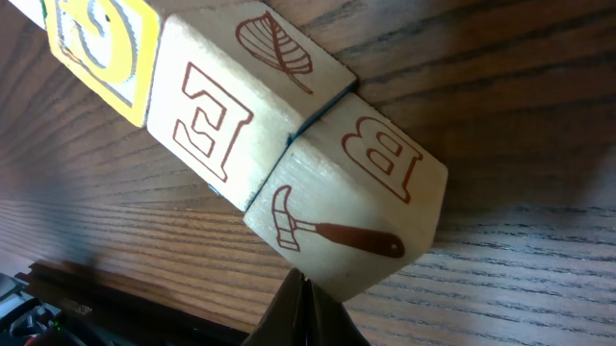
Grasp planning: width of the hammer-and-B block at (356, 211), in cm? Round it. Format: JSON
=> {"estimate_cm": 3}
Please determine how far apart the yellow-faced block at (97, 48) and the hammer-and-B block at (356, 211) are. I need it in cm. Round it. Format: JSON
=> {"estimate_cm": 6}
How far back from the lens is the hammer-and-B block at (356, 211), in cm? Round it. Format: JSON
=> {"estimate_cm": 6}
